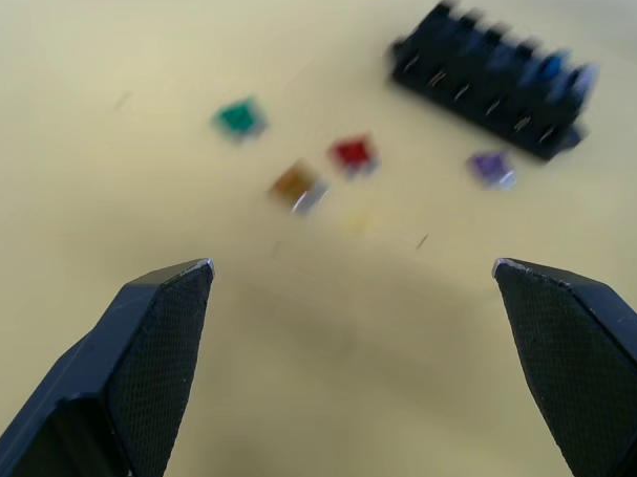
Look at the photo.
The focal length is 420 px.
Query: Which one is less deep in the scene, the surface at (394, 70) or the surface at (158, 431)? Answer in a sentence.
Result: That's the surface at (158, 431).
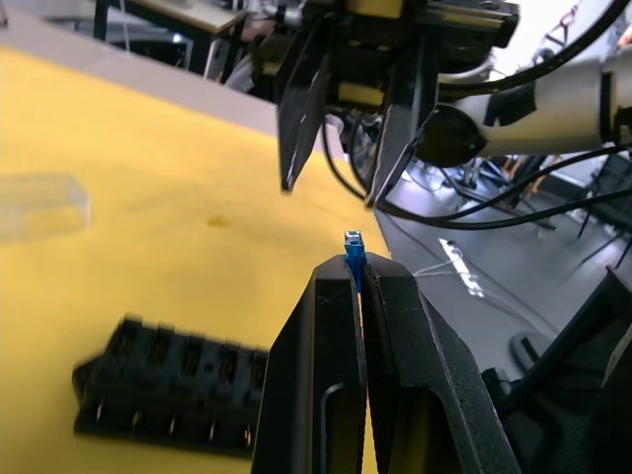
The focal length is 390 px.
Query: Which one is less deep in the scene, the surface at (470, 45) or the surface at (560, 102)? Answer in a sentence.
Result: That's the surface at (470, 45).
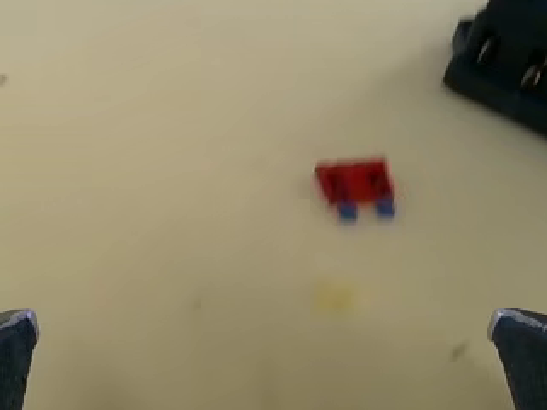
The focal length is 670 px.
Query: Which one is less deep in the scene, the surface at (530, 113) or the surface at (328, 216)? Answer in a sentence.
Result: That's the surface at (328, 216).
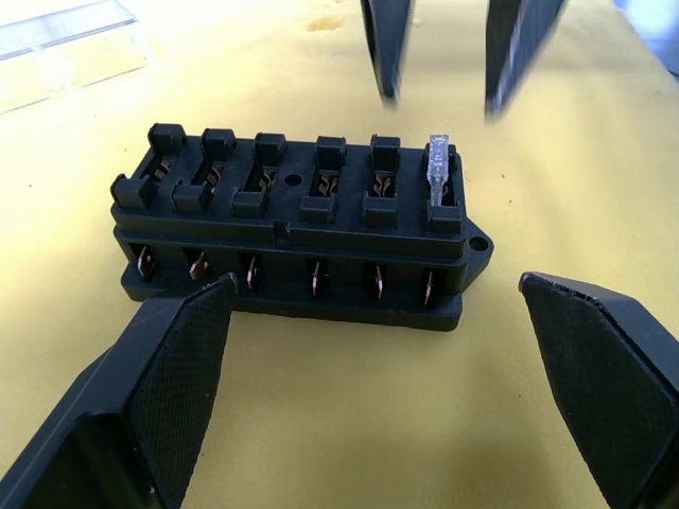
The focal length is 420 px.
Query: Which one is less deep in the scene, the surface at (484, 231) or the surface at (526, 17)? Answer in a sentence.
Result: That's the surface at (526, 17).
